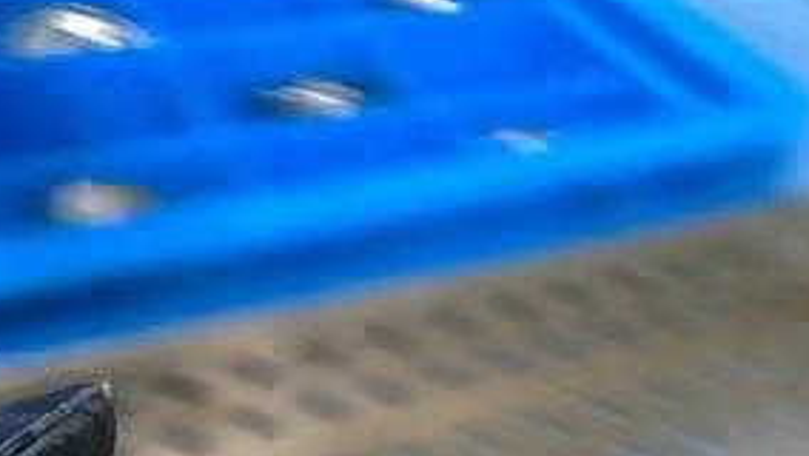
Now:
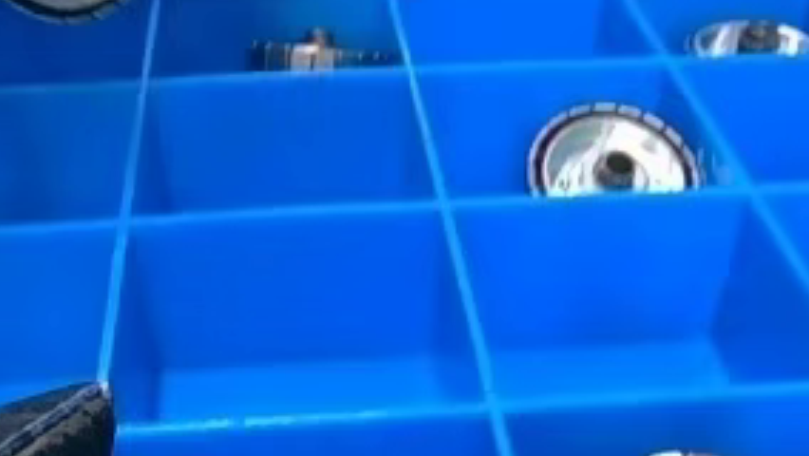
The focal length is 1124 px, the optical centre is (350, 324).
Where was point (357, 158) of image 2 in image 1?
out of view
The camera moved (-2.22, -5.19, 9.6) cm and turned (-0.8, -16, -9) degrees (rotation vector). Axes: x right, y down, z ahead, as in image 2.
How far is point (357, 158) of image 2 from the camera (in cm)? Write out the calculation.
Same point in image 1: out of view, so can't triangulate
Depth by eye ≈ 22.5 cm
